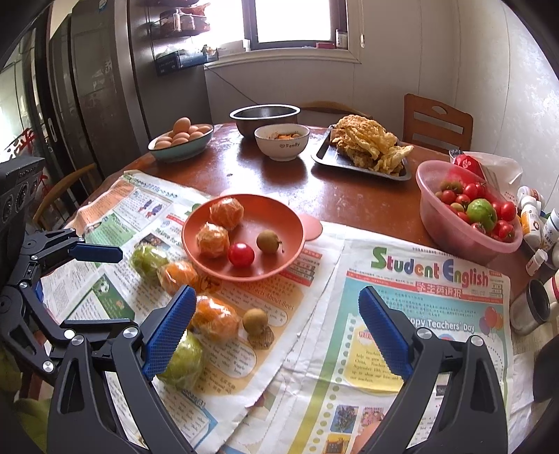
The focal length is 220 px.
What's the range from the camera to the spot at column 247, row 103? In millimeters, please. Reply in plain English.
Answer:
From the lens, the spot at column 247, row 103 is about 1117 mm away.
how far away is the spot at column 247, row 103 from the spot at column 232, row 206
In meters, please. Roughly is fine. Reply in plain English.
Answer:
The distance from the spot at column 232, row 206 to the spot at column 247, row 103 is 1.13 m.
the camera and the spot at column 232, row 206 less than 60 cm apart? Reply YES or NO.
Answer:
YES.
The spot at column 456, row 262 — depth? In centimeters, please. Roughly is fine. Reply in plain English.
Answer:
Measured from the camera, the spot at column 456, row 262 is 20 cm away.
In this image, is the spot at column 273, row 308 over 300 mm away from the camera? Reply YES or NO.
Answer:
NO.
